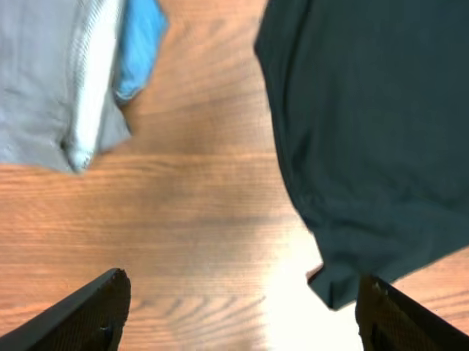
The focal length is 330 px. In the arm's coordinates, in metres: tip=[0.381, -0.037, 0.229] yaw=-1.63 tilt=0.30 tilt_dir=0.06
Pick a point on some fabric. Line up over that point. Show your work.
Fabric: at (0, 34)
Where the gripper would land: (252, 168)
Offset right in the image ≈ -0.176 m
Offset up in the image ≈ 0.105 m
Image right, in the arm's axes = (cos(yaw), sin(yaw)) = (cos(-1.63), sin(-1.63)) = (-0.059, -0.998)
Image up, in the arm's axes = (-sin(yaw), cos(yaw)) = (0.998, -0.059)
Move = offset right × image right + offset up × image up = -0.176 × (-0.059, -0.998) + 0.105 × (0.998, -0.059) = (0.115, 0.169) m
Goal = tip + move = (0.381, -0.037) + (0.115, 0.169) = (0.496, 0.132) m
Distance to move = √(0.115² + 0.169²) = 0.204 m
Lined up already (within 0.02 m)? 0.204 ≥ 0.02, so no
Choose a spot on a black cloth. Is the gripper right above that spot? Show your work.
Black cloth: at (414, 75)
Where the gripper would land: (252, 168)
Offset right in the image ≈ 0.151 m
Offset up in the image ≈ 0.092 m
Image right, in the arm's axes = (cos(yaw), sin(yaw)) = (cos(-1.63), sin(-1.63)) = (-0.059, -0.998)
Image up, in the arm's axes = (-sin(yaw), cos(yaw)) = (0.998, -0.059)
Move = offset right × image right + offset up × image up = 0.151 × (-0.059, -0.998) + 0.092 × (0.998, -0.059) = (0.083, -0.156) m
Goal = tip + move = (0.381, -0.037) + (0.083, -0.156) = (0.464, -0.193) m
Distance to move = √(0.083² + (-0.156)²) = 0.177 m
Lined up (within 0.02 m)? 0.177 ≥ 0.02, so no
